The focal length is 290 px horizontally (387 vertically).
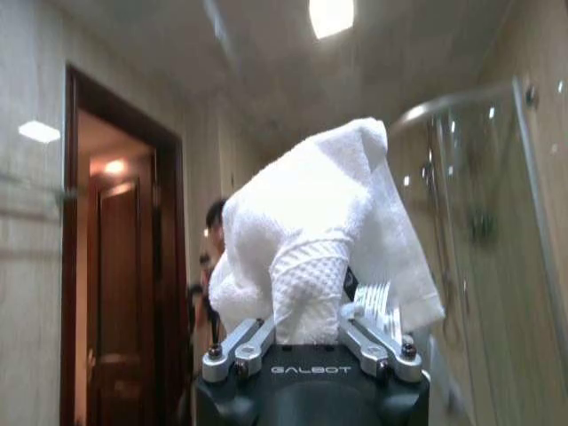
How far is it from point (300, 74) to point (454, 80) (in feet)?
4.191

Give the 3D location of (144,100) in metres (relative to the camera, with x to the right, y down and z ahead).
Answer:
(-0.909, -0.548, 1.807)

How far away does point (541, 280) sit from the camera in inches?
65.82

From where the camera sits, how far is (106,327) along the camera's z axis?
2027 mm

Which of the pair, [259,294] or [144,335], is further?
[144,335]

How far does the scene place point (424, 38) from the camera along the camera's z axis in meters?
1.910

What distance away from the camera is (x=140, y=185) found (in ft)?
6.801

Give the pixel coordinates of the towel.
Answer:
(311, 231)

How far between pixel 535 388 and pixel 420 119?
4.851 ft

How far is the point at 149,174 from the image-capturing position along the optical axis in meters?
2.059

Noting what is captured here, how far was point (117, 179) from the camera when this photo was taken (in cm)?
213.9

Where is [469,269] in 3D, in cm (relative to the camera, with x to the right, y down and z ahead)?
(146.5, 32.1, 230.3)

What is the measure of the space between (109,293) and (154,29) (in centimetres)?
139.0

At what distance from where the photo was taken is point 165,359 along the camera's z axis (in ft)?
6.167

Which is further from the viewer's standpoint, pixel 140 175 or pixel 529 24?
pixel 140 175

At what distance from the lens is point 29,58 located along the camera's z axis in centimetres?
122.9

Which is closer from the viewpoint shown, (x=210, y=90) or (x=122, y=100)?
(x=122, y=100)

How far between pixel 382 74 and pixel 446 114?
1.716ft
